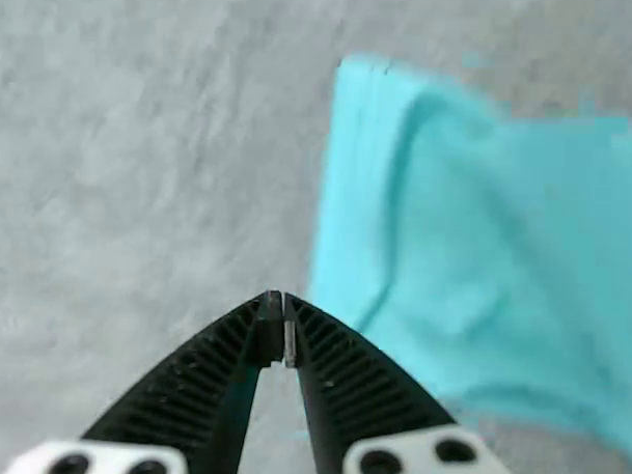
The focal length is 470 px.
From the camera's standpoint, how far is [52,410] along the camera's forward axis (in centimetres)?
22.1

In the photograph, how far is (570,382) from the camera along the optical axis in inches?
8.54

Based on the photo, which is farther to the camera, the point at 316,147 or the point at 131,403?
the point at 316,147

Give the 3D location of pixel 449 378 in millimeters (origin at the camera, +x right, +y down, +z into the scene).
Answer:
(59, 63, 213)

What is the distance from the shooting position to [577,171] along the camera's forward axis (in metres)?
0.207

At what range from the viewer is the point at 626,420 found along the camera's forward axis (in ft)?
0.726

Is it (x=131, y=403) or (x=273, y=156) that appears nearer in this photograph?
(x=131, y=403)

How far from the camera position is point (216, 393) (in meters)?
0.091

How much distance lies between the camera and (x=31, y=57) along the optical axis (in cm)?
20.0

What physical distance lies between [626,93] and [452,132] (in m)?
0.074

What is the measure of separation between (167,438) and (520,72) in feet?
0.647

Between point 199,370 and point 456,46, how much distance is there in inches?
6.85

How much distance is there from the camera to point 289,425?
220 mm

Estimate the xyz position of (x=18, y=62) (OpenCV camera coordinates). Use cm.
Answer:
(-13.0, -7.6, 20.1)

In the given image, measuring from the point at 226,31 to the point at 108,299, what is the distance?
13.0 cm

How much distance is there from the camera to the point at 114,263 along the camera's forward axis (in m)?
0.212

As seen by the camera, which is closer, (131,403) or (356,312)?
(131,403)

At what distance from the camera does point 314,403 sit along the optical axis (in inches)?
3.63

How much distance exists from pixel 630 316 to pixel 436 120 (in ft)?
0.402

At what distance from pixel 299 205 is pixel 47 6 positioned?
0.138m

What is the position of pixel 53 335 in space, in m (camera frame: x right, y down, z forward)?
(-0.122, 0.046, 0.217)
